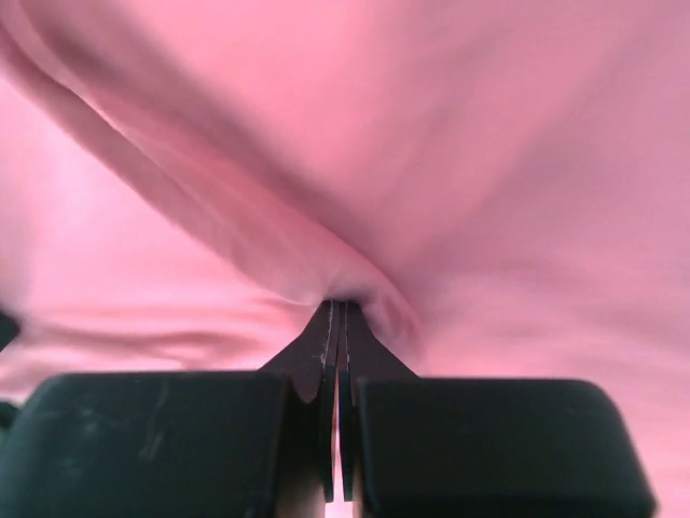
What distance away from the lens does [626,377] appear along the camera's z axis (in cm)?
13.9

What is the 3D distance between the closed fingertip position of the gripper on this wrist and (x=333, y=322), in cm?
3.3

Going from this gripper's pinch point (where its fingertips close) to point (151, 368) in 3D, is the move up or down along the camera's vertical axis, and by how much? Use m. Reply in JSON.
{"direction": "down", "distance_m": 0.034}

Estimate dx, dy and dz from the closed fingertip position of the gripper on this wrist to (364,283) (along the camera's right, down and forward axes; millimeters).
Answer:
(9, -10, -10)

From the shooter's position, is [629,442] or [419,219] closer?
[629,442]

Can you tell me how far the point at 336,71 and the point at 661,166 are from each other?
0.288 ft

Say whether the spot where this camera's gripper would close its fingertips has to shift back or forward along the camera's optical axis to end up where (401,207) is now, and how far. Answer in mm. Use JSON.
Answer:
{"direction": "back", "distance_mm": 18}

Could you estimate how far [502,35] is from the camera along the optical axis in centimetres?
10.1

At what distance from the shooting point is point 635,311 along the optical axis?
12.7 centimetres

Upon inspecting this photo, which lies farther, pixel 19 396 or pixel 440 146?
pixel 19 396

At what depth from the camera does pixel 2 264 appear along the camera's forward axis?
18.6cm

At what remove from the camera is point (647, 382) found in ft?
0.45

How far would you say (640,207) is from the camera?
0.367 ft

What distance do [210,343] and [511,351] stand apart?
0.12m

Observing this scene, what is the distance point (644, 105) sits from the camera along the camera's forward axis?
3.96 inches

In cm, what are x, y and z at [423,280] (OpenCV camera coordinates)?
(2.6, 0.7, 14.2)

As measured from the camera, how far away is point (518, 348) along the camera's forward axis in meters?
0.14

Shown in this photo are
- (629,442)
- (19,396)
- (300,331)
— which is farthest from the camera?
(19,396)

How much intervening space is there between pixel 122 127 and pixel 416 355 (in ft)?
0.41

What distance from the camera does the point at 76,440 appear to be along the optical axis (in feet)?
0.10

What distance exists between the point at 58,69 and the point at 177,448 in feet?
0.47

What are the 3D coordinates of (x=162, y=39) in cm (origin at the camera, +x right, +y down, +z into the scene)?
(-5.2, -6.2, 11.9)

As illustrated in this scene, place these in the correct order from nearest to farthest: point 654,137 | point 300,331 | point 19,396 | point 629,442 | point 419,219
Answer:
1. point 629,442
2. point 654,137
3. point 419,219
4. point 300,331
5. point 19,396

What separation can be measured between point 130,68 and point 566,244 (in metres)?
0.14

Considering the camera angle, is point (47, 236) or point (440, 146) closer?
point (440, 146)

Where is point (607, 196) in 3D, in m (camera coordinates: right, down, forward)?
(0.070, -0.017, 0.113)

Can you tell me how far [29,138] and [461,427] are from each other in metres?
0.17
